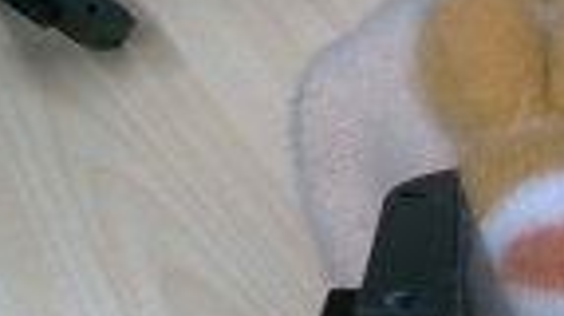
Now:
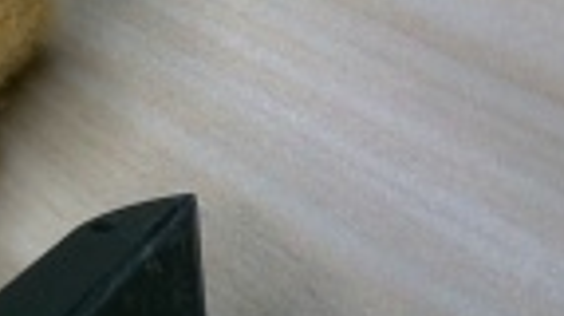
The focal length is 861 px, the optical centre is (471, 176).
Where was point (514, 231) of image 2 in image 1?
out of view
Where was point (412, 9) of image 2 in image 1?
out of view
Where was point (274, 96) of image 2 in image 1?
out of view
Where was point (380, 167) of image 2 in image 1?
out of view
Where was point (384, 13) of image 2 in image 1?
out of view
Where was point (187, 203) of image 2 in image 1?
on the gripper
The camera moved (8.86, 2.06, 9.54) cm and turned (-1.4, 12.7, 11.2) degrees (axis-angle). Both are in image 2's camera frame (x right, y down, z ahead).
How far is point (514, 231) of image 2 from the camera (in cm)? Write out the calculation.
Match in image 1: out of view, so can't triangulate
Depth by eye ≈ 10.9 cm
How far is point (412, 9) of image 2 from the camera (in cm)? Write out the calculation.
Match in image 1: out of view, so can't triangulate
Depth by eye ≈ 12.6 cm
